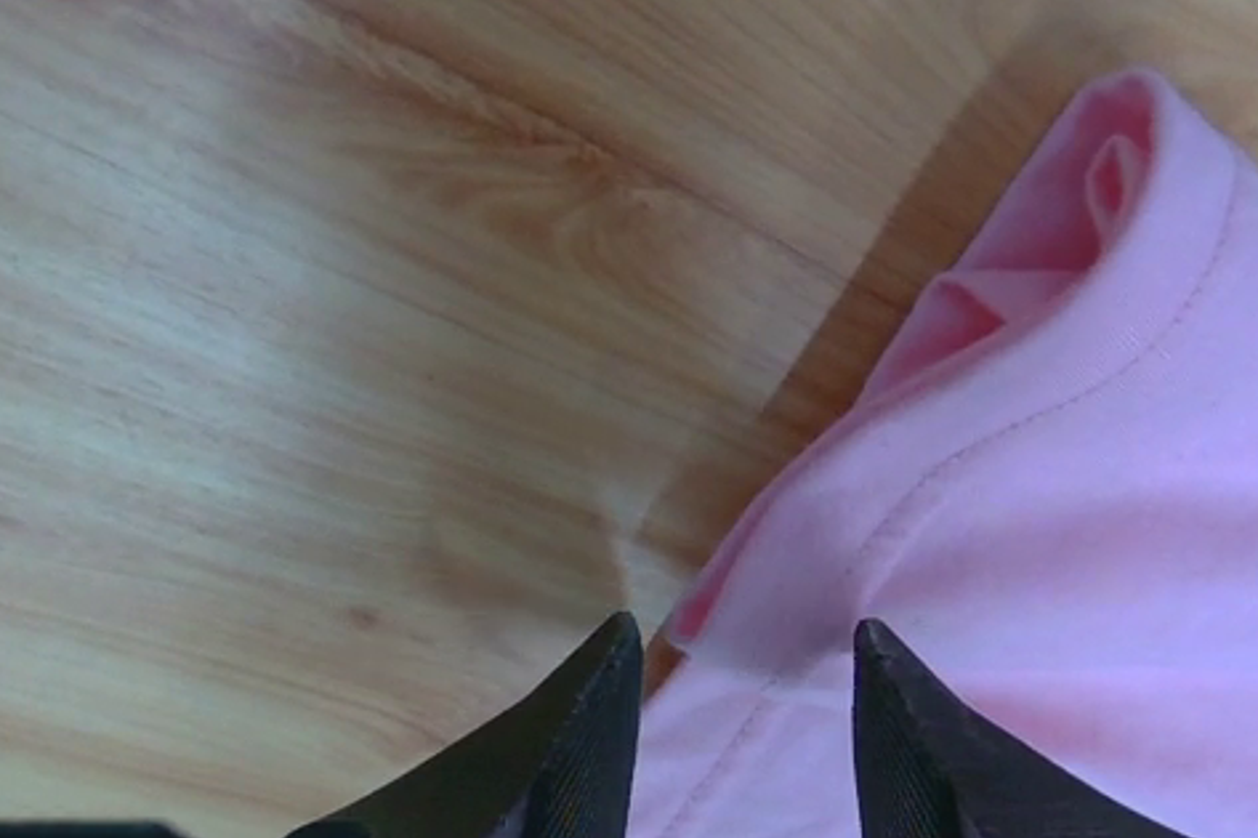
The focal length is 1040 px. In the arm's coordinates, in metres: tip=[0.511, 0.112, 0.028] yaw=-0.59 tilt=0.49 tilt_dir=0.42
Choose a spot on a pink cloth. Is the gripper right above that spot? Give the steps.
Pink cloth: at (1174, 498)
Going straight down, the gripper lands at: (741, 641)
Gap right in the picture: about 0.068 m
Gap up in the picture: about 0.015 m
Picture right, in the arm's axes = (cos(yaw), sin(yaw)) = (cos(-0.59), sin(-0.59)) = (0.831, -0.556)
Picture up, in the arm's axes = (-sin(yaw), cos(yaw)) = (0.556, 0.831)
Move = gap right * picture right + gap up * picture up = 0.068 * (0.831, -0.556) + 0.015 * (0.556, 0.831) = (0.065, -0.025) m
Goal = tip + move = (0.511, 0.112) + (0.065, -0.025) = (0.576, 0.087) m
Length of the move = sqrt(0.065^2 + (-0.025)^2) = 0.070 m
Lined up (within 0.02 m)? 0.070 >= 0.02, so no
